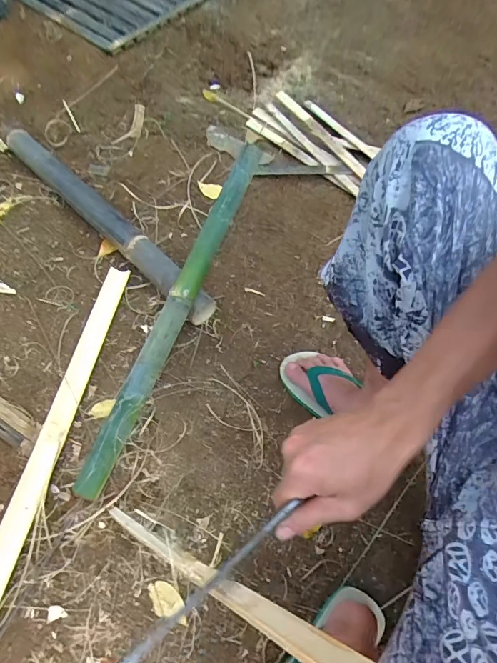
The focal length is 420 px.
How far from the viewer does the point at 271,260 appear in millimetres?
929

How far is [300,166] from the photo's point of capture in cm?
106.6

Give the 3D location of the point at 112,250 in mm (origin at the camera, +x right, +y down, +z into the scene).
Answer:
(-305, -178, 937)

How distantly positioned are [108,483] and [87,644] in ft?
0.77

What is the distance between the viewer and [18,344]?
80.6 cm

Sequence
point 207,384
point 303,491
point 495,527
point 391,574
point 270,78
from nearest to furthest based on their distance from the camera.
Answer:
1. point 303,491
2. point 495,527
3. point 391,574
4. point 207,384
5. point 270,78

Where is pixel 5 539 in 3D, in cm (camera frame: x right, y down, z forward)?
(-39.9, 34.0, 64.6)

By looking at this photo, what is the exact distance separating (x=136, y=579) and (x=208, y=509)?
15.2cm

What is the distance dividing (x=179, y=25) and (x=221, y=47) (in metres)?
0.19

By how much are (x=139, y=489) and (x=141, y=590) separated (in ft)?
0.51

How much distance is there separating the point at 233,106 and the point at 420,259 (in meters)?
0.97

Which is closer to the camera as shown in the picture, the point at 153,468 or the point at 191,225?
the point at 153,468

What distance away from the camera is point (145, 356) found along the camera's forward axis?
2.442 ft

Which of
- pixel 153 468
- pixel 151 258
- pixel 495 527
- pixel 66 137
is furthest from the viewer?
pixel 66 137

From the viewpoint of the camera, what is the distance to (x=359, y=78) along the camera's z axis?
1.27 meters

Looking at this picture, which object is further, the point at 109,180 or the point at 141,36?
the point at 141,36

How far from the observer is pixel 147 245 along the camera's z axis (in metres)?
0.88

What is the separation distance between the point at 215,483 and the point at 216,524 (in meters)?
0.07

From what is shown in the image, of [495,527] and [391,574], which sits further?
[391,574]

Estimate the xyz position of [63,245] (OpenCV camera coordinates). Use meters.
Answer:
(-0.424, -0.193, 0.955)

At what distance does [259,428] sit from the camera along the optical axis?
750 mm

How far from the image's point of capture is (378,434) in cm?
33.1

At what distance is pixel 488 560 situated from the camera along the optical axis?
37.0 cm
